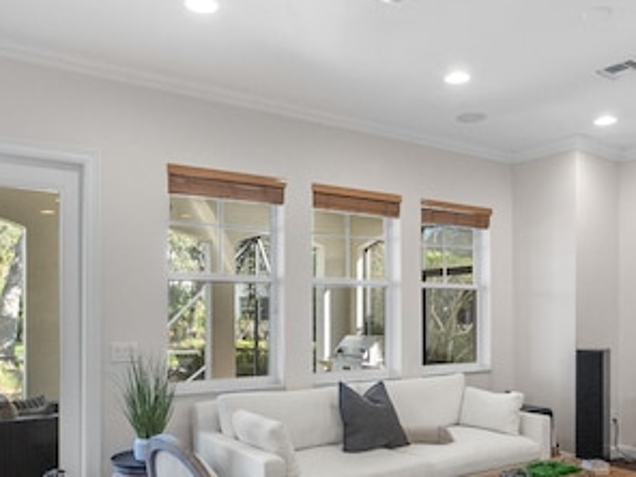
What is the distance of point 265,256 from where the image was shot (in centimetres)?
479

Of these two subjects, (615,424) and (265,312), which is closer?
(265,312)

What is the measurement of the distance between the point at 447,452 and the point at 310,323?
4.54 feet

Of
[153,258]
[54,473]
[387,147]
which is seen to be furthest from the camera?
[387,147]

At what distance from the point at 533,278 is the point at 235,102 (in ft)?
10.4

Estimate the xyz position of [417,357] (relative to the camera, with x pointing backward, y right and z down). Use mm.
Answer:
(-5287, 856, 1037)

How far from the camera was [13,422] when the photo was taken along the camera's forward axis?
148 inches

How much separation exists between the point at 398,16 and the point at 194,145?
166cm

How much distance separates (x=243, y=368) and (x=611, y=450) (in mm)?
3470

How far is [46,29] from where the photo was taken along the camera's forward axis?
11.9 feet

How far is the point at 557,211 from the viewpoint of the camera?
5.72 m

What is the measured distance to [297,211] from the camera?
481 centimetres

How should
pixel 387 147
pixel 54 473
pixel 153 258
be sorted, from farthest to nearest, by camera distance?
1. pixel 387 147
2. pixel 153 258
3. pixel 54 473

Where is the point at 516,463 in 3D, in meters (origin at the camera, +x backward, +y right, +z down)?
(-4.19, 1.39, 1.57)

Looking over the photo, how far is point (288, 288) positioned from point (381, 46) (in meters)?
1.81

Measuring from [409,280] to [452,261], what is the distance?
27.6 inches

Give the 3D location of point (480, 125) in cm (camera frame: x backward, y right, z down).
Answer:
(-535, 134, -90)

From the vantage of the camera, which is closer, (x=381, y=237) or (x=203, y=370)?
(x=203, y=370)

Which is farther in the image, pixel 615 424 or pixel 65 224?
pixel 615 424

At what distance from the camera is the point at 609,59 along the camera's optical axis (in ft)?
13.1

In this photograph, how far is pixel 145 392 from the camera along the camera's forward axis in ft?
12.3

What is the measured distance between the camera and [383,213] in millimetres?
5273

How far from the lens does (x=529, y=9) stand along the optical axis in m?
3.41
